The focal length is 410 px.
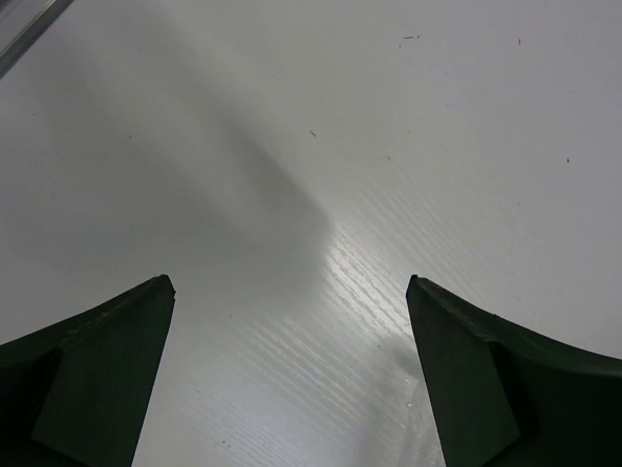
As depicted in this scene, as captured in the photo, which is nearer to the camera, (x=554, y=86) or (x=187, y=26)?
(x=187, y=26)

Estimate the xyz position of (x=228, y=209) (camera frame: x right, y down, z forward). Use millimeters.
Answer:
(-42, -12, 211)

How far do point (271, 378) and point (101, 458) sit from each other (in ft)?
0.441

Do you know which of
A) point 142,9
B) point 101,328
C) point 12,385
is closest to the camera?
point 12,385

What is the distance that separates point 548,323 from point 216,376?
20.2 centimetres

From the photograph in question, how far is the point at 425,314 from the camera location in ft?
0.427

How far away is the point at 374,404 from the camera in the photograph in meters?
0.240

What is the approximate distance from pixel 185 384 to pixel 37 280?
3.58 inches

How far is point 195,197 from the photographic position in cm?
20.7

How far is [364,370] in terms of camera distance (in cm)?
23.6

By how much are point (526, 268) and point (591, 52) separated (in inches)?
5.08

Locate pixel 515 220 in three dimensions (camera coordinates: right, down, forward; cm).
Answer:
(12.0, -0.7, 24.0)

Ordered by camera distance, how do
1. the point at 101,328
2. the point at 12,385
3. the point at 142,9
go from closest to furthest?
the point at 12,385 → the point at 101,328 → the point at 142,9

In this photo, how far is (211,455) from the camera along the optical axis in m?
0.227

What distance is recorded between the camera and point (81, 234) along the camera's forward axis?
0.656 feet

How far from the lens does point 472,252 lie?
238mm

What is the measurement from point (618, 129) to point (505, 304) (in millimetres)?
125

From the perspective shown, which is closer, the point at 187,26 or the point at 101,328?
the point at 101,328

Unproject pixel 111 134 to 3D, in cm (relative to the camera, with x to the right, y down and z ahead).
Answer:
(-9.6, -4.8, 19.7)

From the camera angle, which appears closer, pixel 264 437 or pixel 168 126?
pixel 168 126

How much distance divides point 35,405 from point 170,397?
0.156 metres

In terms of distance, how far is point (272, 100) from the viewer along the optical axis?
208 millimetres

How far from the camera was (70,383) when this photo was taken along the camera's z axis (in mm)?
86
